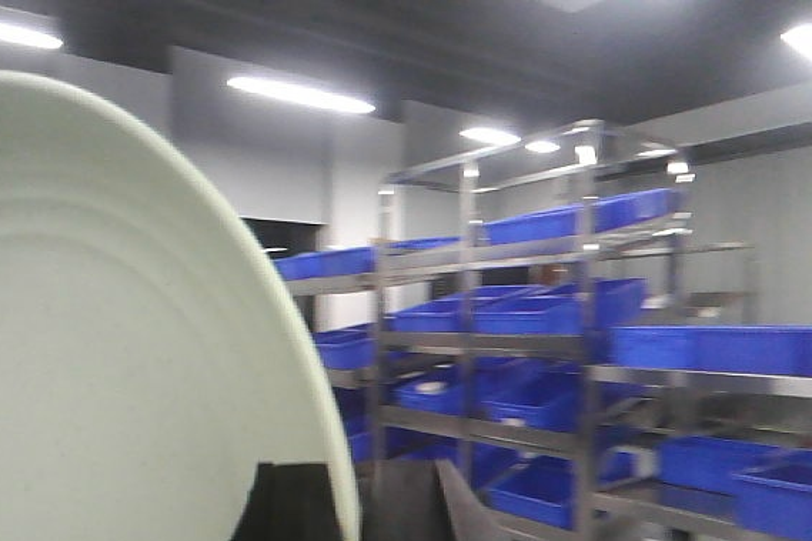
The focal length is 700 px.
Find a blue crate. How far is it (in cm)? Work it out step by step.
Pixel: (699, 463)
Edge pixels: (712, 491), (719, 439)
Span in pixels = √((719 - 712)² + (491 - 439)²) = 52 px
Actual span ≈ 17.1 cm
Depth = focal length × actual span / span in pixels = 700 × 17.1 / 52 = 230.2 cm
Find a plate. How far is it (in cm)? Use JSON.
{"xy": [106, 350], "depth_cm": 16.4}
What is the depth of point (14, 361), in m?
0.173
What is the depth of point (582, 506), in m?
2.340
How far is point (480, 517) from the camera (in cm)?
10.0
